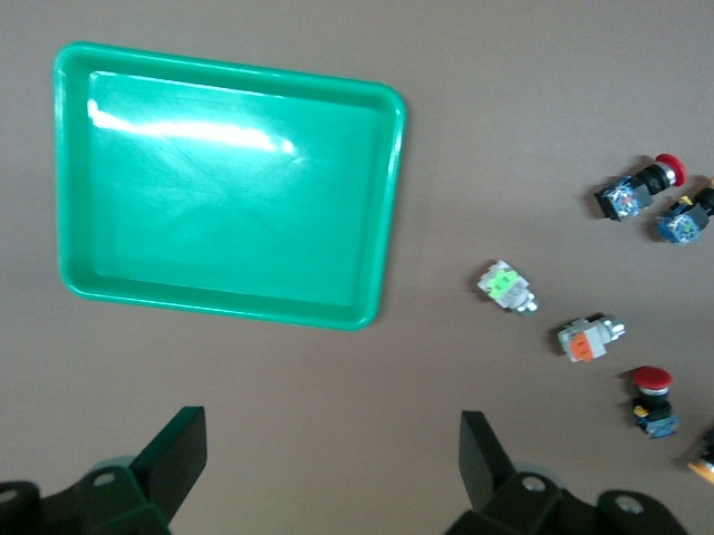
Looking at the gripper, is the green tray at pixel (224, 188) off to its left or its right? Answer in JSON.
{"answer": "left"}
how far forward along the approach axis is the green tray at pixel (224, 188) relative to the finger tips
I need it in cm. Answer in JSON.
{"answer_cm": 30.4}
